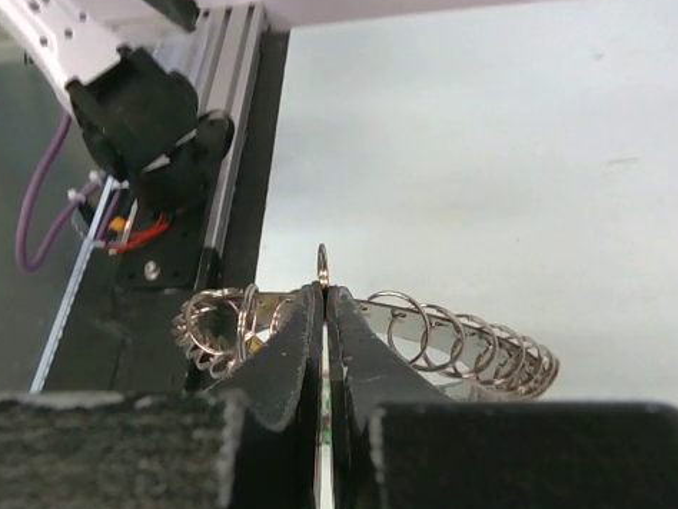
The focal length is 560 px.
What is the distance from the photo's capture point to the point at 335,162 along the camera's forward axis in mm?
530

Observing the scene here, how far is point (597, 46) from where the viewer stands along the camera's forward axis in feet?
1.854

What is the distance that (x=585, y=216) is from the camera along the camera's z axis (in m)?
0.457

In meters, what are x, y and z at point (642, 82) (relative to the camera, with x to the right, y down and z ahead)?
(0.291, -0.165, 0.530)

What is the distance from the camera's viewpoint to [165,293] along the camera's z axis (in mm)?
469

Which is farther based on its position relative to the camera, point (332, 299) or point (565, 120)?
point (565, 120)

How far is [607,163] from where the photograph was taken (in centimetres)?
48.2

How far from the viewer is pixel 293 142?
55.3cm

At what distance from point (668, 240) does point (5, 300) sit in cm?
56.1

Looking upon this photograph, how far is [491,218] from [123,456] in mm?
461

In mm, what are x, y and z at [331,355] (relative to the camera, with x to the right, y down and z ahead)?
(-1, 18, 99)

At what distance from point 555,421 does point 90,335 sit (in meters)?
0.479

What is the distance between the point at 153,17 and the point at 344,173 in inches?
15.37

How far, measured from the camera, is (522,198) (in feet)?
1.561

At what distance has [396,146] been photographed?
528 millimetres

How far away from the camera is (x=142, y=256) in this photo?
489 millimetres

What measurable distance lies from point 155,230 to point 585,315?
1.181 ft

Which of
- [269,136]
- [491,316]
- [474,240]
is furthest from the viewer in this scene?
[269,136]

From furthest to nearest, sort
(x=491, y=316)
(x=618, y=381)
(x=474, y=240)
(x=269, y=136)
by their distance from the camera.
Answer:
(x=269, y=136), (x=474, y=240), (x=491, y=316), (x=618, y=381)

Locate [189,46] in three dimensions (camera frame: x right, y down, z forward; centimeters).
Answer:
(-18.1, -25.2, 66.3)

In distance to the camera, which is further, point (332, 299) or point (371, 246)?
point (371, 246)

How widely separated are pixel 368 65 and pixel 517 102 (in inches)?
6.49

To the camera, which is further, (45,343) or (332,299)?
(45,343)
